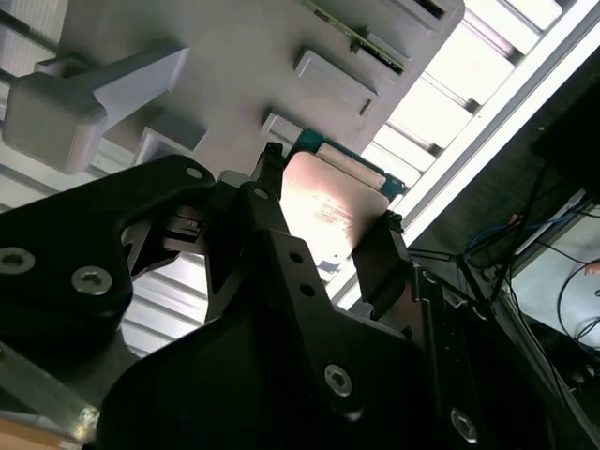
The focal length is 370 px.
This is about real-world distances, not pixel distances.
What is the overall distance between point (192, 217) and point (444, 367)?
74mm

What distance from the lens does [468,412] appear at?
0.070 metres

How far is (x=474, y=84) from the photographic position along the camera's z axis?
0.260 m

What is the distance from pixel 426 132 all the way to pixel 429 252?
1.042m

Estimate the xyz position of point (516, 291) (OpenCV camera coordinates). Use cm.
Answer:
(75.8, 23.6, 128.4)

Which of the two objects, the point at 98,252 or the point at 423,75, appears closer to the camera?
the point at 98,252

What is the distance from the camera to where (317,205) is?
0.146 m

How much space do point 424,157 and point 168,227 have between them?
0.782ft

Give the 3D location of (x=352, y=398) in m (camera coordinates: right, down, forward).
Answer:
(0.009, 0.029, 0.061)

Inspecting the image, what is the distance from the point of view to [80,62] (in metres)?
0.247

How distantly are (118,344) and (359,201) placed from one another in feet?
0.340

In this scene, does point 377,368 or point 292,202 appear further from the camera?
point 292,202

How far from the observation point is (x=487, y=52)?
0.249 metres

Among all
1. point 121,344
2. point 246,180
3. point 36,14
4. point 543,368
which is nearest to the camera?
point 121,344

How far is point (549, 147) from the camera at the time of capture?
1.091m

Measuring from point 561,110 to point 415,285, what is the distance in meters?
1.264

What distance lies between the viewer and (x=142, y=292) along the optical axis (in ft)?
1.239

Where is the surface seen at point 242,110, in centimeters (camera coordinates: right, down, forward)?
(-4.0, -8.2, 26.8)

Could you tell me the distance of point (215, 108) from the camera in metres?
0.268

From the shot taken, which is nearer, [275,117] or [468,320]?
[468,320]

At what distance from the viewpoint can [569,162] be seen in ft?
3.359

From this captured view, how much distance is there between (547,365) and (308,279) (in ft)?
4.008

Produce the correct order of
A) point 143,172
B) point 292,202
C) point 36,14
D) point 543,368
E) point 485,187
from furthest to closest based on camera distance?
point 485,187 > point 543,368 > point 36,14 > point 292,202 > point 143,172
